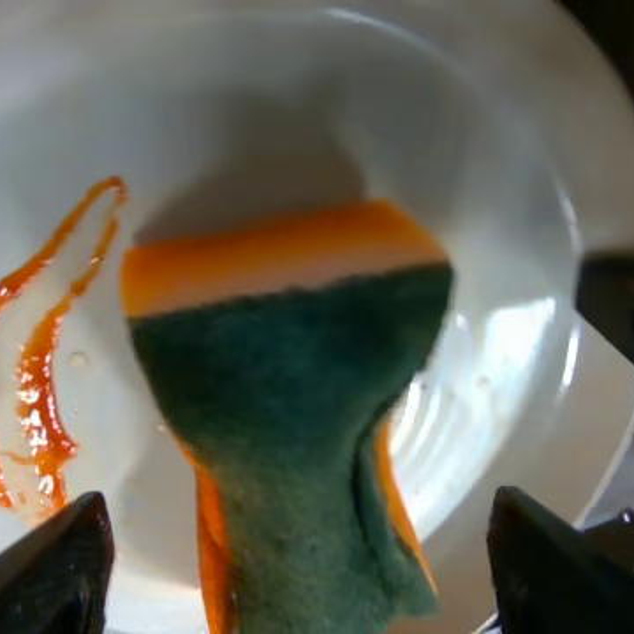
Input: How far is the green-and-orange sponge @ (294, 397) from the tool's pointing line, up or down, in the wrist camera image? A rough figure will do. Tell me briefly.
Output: I'd say 2 cm up.
